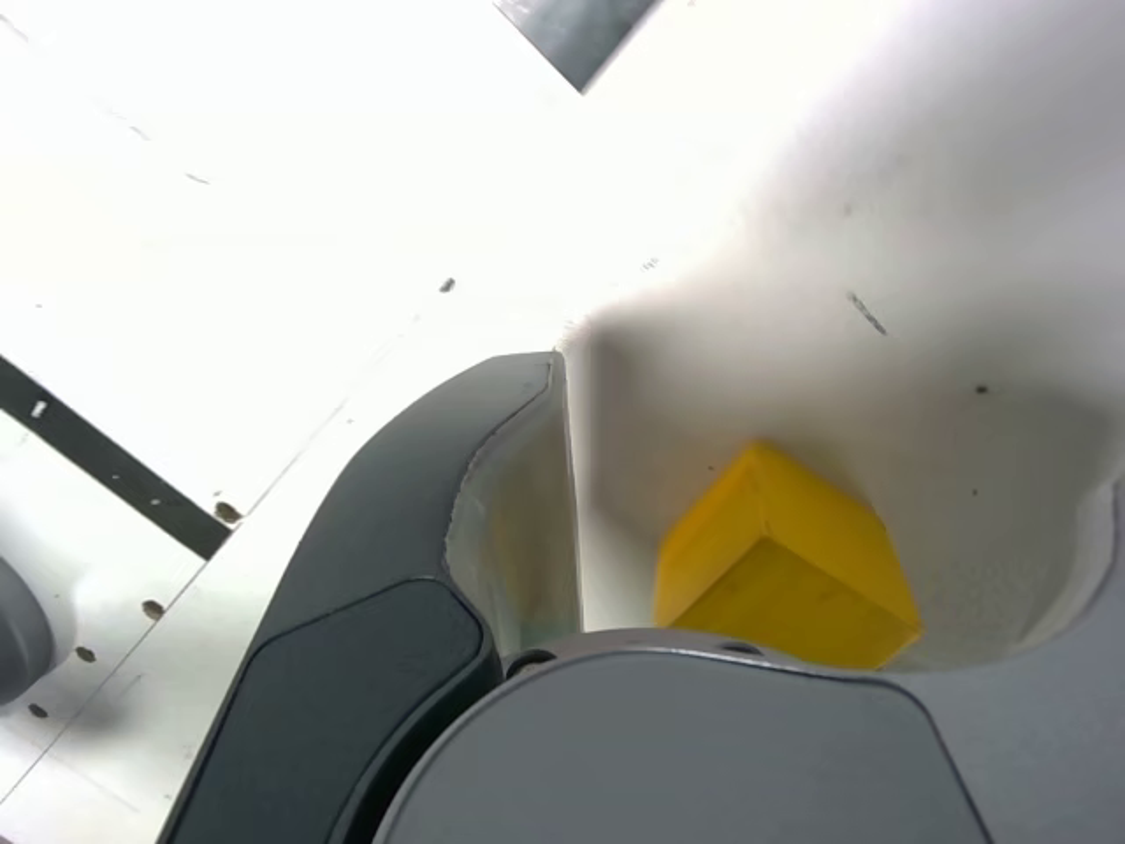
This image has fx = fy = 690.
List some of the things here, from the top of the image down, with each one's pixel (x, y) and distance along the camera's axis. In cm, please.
black metal strip: [195, 533]; 22.3 cm
yellow cube: [774, 556]; 13.3 cm
gray metal plate: [621, 746]; 5.5 cm

